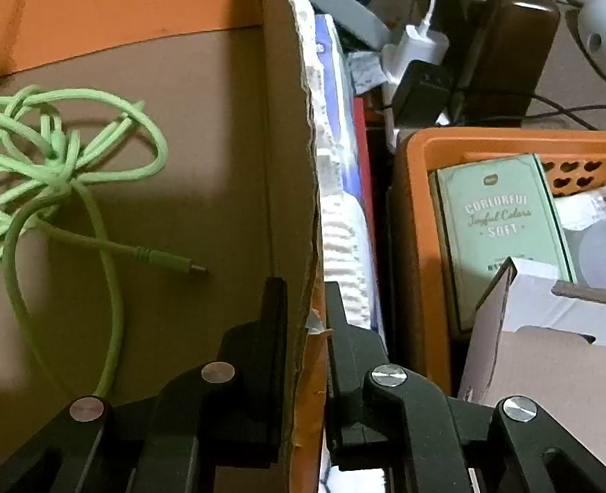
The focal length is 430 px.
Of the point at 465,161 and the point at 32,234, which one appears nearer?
the point at 32,234

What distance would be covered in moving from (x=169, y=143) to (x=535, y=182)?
0.240 meters

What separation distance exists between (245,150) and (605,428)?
26.5 centimetres

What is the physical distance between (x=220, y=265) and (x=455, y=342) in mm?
147

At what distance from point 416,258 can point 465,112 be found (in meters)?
0.237

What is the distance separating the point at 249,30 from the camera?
262 mm

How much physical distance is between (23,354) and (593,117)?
60.8 cm

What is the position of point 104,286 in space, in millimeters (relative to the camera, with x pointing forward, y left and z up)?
(182, 91, -21)

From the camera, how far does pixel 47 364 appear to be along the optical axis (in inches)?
6.40

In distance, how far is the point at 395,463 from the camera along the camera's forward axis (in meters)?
0.071

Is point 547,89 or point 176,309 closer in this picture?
point 176,309

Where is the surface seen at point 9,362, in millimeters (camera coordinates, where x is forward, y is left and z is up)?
(165, 139, -61)

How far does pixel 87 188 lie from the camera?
0.196 metres

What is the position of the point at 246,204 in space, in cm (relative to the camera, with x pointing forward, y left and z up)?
(19.9, 2.6, 2.0)

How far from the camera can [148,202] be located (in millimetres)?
203

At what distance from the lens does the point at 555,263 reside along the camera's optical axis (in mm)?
236

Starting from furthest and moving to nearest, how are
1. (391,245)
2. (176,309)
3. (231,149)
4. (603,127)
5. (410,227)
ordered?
1. (603,127)
2. (391,245)
3. (410,227)
4. (231,149)
5. (176,309)

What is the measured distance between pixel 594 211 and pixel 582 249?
97 millimetres

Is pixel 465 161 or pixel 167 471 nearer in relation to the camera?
pixel 167 471

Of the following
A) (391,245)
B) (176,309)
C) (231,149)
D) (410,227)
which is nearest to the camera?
(176,309)

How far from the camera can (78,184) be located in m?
0.196

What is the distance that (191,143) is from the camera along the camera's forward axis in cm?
21.8

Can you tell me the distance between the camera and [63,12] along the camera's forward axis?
0.230 meters
